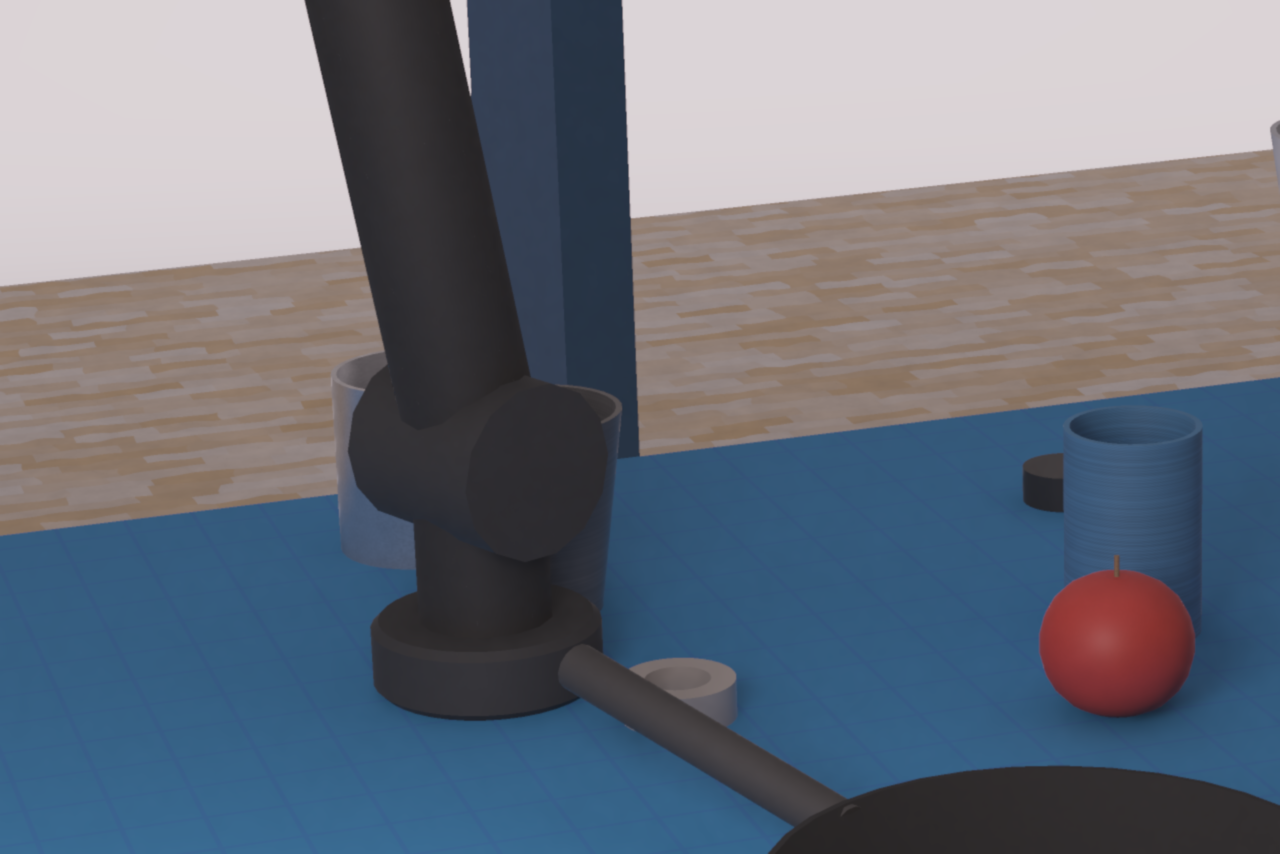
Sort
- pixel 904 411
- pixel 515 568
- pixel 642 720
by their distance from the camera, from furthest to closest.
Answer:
1. pixel 904 411
2. pixel 515 568
3. pixel 642 720

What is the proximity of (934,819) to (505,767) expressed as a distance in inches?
9.62

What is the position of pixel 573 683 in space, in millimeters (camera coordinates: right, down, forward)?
(-30, 114, 1806)

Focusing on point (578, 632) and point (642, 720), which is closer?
point (642, 720)

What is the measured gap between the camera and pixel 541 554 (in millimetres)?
1932

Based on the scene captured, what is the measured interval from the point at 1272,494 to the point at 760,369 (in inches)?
142.57

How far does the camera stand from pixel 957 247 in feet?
21.209

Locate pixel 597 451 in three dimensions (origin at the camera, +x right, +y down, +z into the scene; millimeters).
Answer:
(-20, 12, 1942)

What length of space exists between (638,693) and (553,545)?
0.170 metres

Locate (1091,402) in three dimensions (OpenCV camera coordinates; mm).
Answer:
(268, -15, 2404)

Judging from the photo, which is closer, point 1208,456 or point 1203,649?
point 1203,649

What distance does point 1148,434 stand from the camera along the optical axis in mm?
2030

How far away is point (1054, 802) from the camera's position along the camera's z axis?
1.732 metres

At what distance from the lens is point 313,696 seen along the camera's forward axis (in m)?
1.979

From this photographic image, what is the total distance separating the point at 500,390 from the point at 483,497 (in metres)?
0.051

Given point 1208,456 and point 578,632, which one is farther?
point 1208,456

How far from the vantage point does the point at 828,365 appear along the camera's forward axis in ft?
19.184

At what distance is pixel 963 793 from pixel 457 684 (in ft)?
0.995

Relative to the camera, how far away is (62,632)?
2.081 meters

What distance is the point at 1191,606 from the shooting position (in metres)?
2.003

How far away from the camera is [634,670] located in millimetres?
1943

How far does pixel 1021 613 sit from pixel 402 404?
349mm

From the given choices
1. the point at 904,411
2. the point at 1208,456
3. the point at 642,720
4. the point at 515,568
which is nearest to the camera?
the point at 642,720
